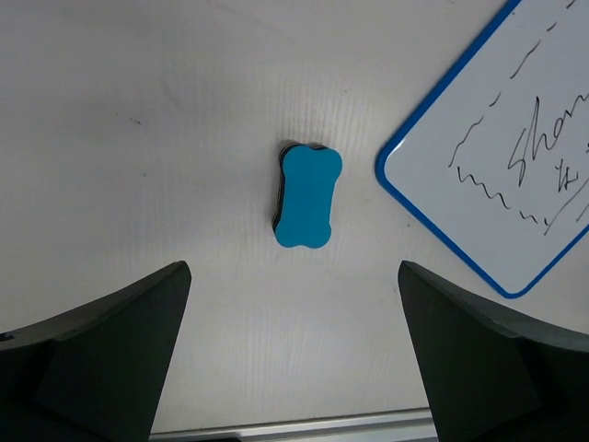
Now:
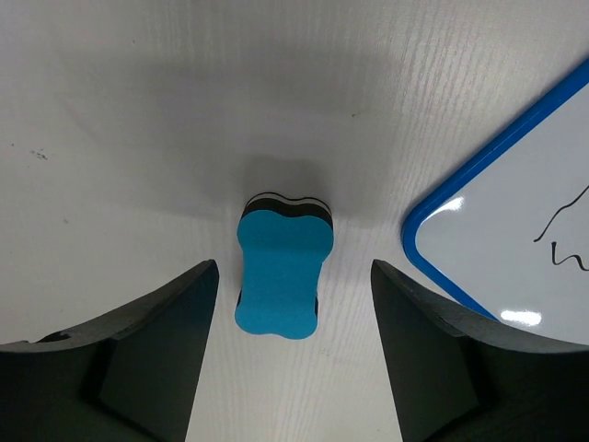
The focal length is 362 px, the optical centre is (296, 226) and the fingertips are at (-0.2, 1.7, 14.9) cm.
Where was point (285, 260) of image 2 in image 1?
[312, 182]
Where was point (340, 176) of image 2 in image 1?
[339, 130]
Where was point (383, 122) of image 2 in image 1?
[362, 95]
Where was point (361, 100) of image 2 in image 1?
[348, 80]
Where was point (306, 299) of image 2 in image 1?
[325, 213]
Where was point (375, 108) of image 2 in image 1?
[356, 86]
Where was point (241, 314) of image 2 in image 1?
[279, 230]
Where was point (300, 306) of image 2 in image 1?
[320, 218]
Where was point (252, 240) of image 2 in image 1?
[292, 168]
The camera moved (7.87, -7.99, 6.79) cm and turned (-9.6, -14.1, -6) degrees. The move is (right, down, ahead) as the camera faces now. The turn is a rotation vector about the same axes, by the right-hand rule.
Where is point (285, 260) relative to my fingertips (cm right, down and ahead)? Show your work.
Same point in image 1: (312, 182)
Lens distortion: small
Corrected for the turn = (312, 182) rotated by (9.6, 14.1, 6) degrees = (415, 122)
Disparity in y = 122 - 260 = -138 px
Pixels from centre = 122 - 226 = -104 px
Depth = (focal length * move down - pixels from centre * move ahead) / disparity = (362 * (-7.99) - (-104) * 6.79) / (-138) = (-2892.38 - (-706.16)) / (-138) = -2186.22 / (-138) = 15.8 cm
Right of the camera = (x - centre x) * depth / focal length = (285 - 296) * 15.8 / 362 = -0.5 cm
Down from the camera = (y - centre y) * depth / focal length = (260 - 226) * 15.8 / 362 = 1.5 cm
Offset = (right, down, depth) - fingertips = (-0.5, 1.5, 15.8) - (-0.2, 1.7, 14.9) = (-0.3, -0.2, 0.9) cm
Between the fingers? maybe
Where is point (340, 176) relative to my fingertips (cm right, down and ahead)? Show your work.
Same point in image 1: (339, 130)
Lens distortion: small
Corrected for the turn = (339, 130) rotated by (9.6, 14.1, 6) degrees = (455, 63)
Disparity in x = 455 - 340 = 115 px
Pixels from centre = 455 - 296 = 159 px
Depth = (focal length * move right - pixels from centre * move ahead) / disparity = (362 * 7.87 - 159 * 6.79) / 115 = (2848.94 - 1079.61) / 115 = 1769.33 / 115 = 15.4 cm
Right of the camera = (x - centre x) * depth / focal length = (340 - 296) * 15.4 / 362 = 1.9 cm
Down from the camera = (y - centre y) * depth / focal length = (176 - 226) * 15.4 / 362 = -2.1 cm
Offset = (right, down, depth) - fingertips = (1.9, -2.1, 15.4) - (-0.2, 1.7, 14.9) = (2.1, -3.8, 0.5) cm
Between the fingers? no
